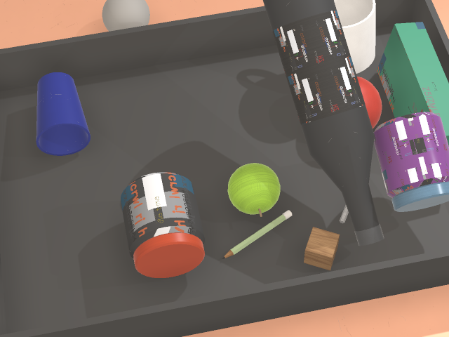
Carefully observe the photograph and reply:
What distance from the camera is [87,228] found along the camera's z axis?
1155mm

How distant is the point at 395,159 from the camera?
3.480ft

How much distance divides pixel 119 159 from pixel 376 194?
322 mm

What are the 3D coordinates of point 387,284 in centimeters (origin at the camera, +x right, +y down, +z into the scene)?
(18.3, 13.0, 107.6)

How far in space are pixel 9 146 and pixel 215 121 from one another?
26.4cm

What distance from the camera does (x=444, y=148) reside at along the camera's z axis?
1063 mm

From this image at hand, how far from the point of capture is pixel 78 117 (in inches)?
46.37

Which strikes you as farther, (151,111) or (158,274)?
(151,111)

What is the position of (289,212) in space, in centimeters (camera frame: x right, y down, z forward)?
(7.8, 5.3, 115.3)

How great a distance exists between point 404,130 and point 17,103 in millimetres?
513

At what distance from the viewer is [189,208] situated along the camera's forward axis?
1083mm

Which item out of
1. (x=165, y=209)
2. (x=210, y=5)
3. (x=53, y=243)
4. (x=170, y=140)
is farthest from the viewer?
(x=210, y=5)

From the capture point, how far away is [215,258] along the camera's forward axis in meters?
1.130

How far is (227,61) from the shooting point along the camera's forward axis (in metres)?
1.294

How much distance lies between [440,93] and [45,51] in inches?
19.50

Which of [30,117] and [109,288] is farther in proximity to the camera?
[30,117]

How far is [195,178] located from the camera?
1192 millimetres
